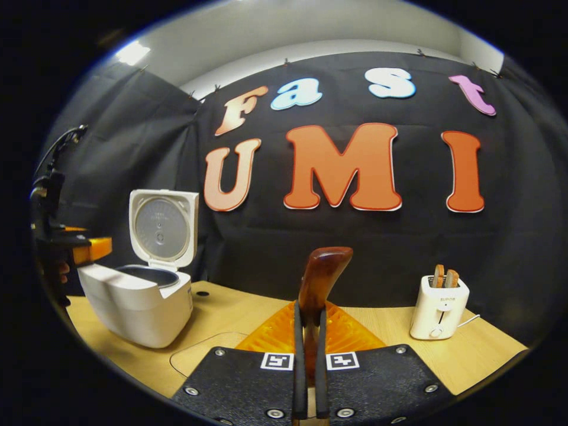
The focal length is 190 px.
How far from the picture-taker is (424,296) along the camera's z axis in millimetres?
352

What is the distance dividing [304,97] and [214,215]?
81.2 centimetres

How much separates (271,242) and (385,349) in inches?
29.54

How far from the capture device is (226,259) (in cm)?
90.7

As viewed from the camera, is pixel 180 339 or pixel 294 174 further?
pixel 294 174

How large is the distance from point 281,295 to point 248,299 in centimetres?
16.3

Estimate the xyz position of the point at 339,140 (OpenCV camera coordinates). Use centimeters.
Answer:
(21.2, -33.0, 68.4)

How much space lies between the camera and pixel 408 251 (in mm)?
570

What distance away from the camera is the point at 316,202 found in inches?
27.93

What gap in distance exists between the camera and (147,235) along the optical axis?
546 mm

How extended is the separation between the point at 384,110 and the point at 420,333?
0.923 m

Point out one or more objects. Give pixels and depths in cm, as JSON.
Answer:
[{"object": "wooden spoon", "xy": [319, 277], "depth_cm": 10.2}, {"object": "bench", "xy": [235, 308], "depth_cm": 67.6}]

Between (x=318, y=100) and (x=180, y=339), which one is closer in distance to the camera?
(x=180, y=339)

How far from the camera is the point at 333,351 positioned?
0.220 feet

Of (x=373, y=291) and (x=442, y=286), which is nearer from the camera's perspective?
(x=442, y=286)

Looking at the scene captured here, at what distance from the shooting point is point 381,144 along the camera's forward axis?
613mm

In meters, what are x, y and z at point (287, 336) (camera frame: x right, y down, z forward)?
(-0.001, 0.077, 0.084)

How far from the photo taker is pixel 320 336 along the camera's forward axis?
81mm
